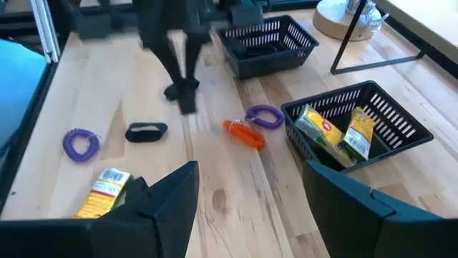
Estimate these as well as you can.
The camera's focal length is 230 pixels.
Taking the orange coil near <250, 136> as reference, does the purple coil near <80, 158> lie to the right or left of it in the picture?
left

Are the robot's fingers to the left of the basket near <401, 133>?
Yes.

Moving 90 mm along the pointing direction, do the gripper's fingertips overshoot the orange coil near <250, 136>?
No.

